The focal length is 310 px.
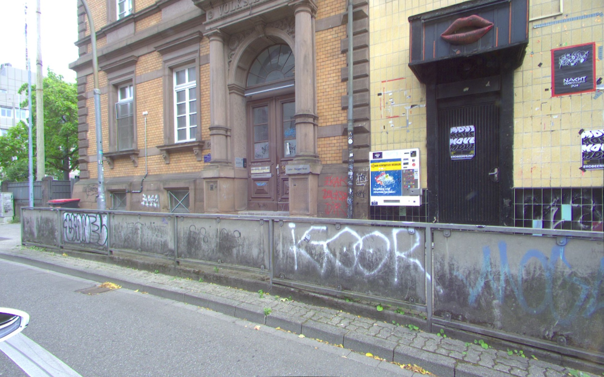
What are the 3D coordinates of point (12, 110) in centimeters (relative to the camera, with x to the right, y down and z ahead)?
(-6177, -1722, 6576)

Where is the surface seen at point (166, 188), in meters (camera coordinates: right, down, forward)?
(-4.14, -0.15, 9.40)

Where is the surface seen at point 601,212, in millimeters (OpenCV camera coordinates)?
(4567, 274, 4708)

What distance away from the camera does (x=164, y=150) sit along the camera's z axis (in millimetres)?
9557

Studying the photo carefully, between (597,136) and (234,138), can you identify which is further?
(234,138)

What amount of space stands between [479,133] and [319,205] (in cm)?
339

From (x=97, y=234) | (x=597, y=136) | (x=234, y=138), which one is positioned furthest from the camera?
(x=234, y=138)

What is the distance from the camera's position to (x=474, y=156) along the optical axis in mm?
5760

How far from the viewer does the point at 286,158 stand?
813cm

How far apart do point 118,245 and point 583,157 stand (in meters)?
8.42

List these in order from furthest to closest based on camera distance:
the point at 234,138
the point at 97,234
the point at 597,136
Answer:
the point at 234,138, the point at 97,234, the point at 597,136

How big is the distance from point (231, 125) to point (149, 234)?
12.4 ft

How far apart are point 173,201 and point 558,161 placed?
30.7 ft

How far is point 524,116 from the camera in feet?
17.2

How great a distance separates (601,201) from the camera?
15.4 feet

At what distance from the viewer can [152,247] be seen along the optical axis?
18.6ft

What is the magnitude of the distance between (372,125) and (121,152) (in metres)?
8.64

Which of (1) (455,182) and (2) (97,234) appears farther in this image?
(2) (97,234)

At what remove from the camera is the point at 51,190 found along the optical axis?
519 inches

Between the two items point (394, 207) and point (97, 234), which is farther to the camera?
point (97, 234)

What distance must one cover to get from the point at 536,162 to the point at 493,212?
104 centimetres

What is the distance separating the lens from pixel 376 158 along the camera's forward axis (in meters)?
5.96

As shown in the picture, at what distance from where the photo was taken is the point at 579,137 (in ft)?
16.1
